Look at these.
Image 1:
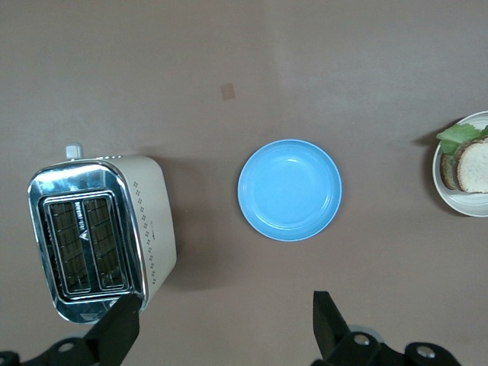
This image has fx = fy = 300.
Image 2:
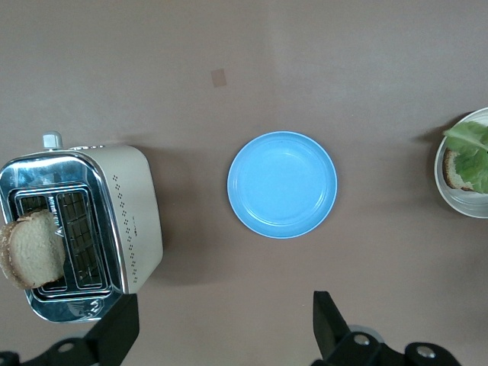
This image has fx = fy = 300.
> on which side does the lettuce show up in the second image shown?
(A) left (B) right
(B)
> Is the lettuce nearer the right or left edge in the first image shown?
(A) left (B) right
(B)
